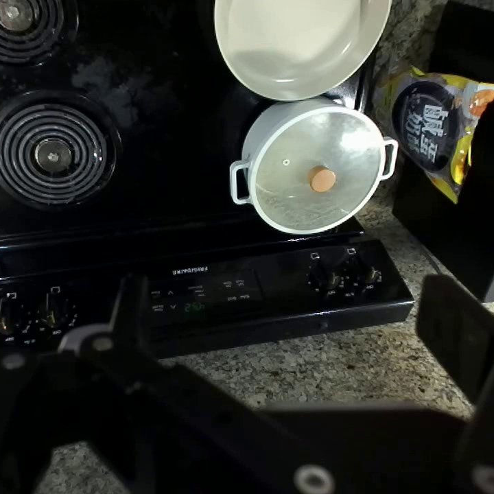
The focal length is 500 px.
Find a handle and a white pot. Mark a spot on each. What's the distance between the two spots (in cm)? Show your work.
Handle: pixel (239, 165), depth ~ 82.3 cm
White pot: pixel (309, 134), depth ~ 84.2 cm
Gap in the image plane ~ 13.1 cm
Depth gap = 84.2 - 82.3 = 1.9 cm
Distance = sqrt(gap in the image plane**2 + depth gap**2) = sqrt(13.1**2 + 1.9**2) = 13.2 cm
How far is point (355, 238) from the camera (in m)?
1.018
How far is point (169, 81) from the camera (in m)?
0.827
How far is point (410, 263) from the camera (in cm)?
106.3
